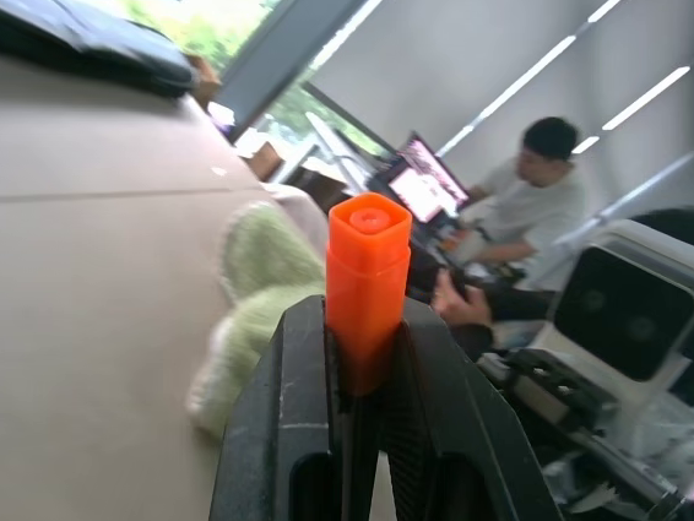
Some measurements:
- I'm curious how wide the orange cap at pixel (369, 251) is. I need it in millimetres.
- 12 millimetres
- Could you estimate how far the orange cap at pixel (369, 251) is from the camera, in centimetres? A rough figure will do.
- 7 centimetres
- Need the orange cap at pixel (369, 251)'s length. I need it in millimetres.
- 33 millimetres
